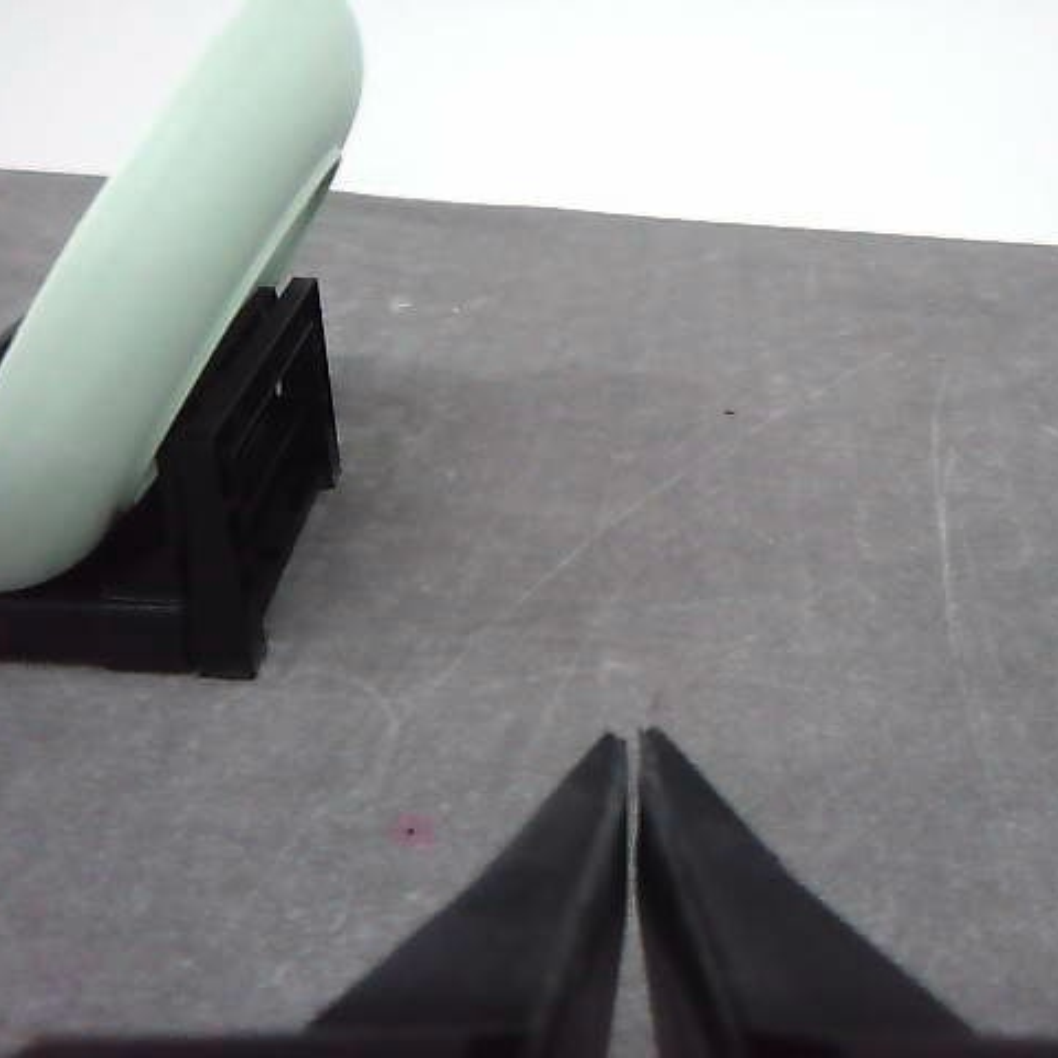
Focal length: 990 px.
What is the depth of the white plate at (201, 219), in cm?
21.0
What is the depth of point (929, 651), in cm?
32.0
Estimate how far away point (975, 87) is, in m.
0.63
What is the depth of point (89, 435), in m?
0.22
